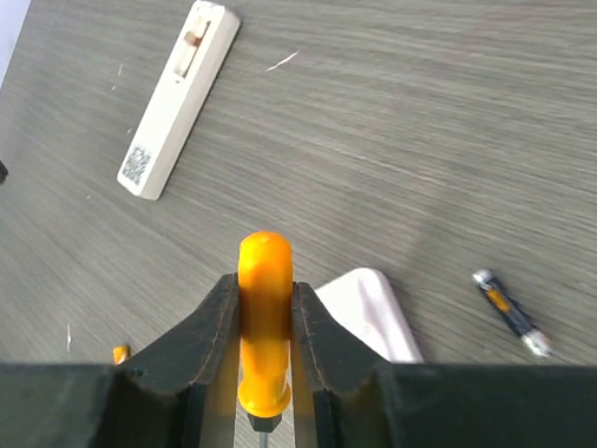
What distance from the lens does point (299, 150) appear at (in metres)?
0.289

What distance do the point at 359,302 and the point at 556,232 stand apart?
0.093 m

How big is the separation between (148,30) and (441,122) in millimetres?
282

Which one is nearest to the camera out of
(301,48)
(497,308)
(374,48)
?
(497,308)

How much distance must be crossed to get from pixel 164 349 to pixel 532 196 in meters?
0.188

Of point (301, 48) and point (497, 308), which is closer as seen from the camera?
point (497, 308)

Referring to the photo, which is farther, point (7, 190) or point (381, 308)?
point (7, 190)

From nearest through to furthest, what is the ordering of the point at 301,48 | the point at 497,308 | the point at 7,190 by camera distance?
the point at 497,308
the point at 301,48
the point at 7,190

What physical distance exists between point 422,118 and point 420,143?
0.044 ft

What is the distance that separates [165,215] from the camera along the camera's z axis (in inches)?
13.67

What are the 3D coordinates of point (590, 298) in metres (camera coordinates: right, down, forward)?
(0.121, 0.031, 0.196)

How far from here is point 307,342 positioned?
9.0 cm

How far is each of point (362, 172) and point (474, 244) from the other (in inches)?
2.87

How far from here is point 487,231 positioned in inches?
8.76

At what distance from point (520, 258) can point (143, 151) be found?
0.855 ft

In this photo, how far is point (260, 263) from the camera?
12.6cm

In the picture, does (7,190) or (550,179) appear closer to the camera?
(550,179)

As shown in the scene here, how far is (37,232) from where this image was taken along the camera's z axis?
448mm

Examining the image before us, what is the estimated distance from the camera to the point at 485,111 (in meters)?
0.232

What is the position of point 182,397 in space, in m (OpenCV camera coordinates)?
(-0.012, 0.018, 0.046)

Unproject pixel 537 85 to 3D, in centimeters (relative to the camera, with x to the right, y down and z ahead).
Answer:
(11.1, -6.5, 22.1)

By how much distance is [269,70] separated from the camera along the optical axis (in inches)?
12.33

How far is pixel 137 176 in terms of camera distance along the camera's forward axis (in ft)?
1.116
